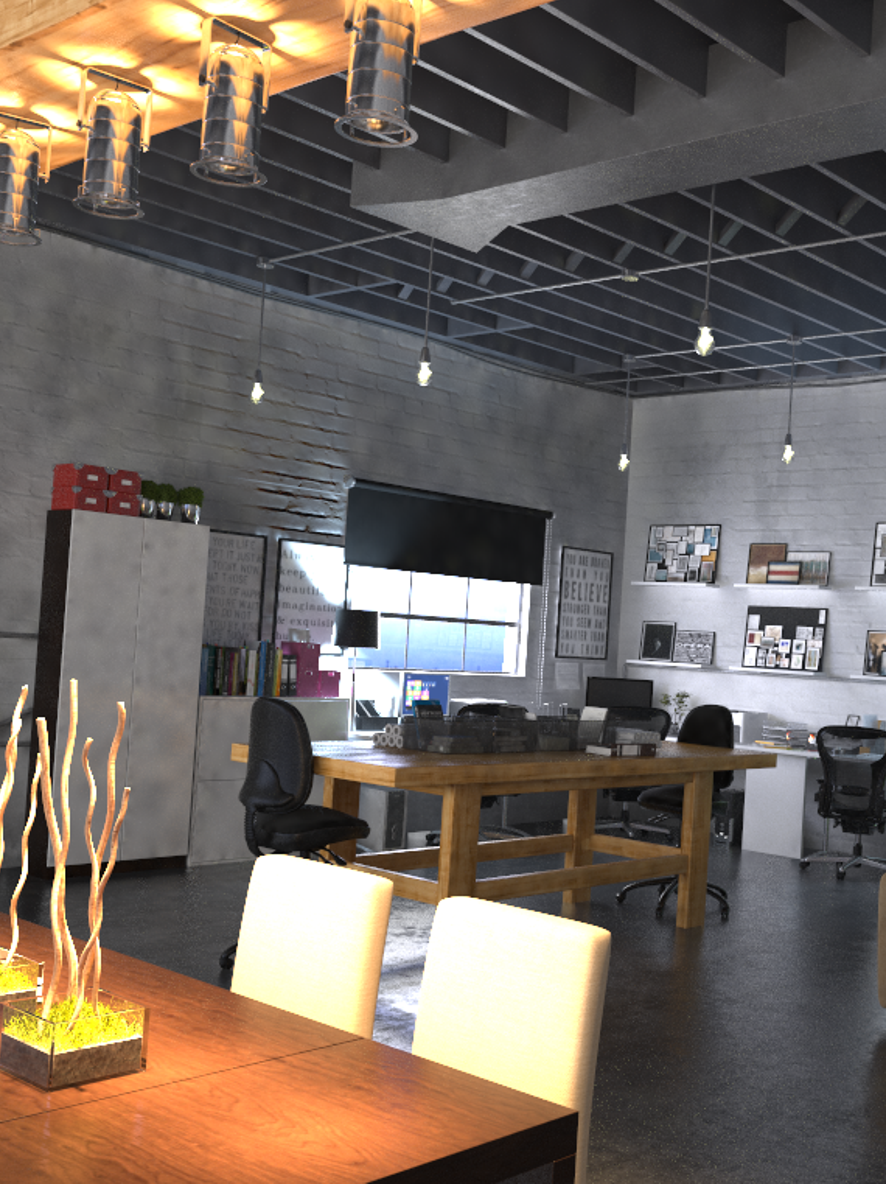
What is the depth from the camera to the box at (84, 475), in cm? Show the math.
Edge pixels: (53, 474), (108, 478)
Physical size across the view ≈ 31.7 cm
Size in pixels = √((108 - 53)² + (478 - 474)²) = 55 px
Focal length ≈ 1380 px
Depth = focal length × physical size / size in pixels = 1380 × 31.7 / 55 = 795.4 cm
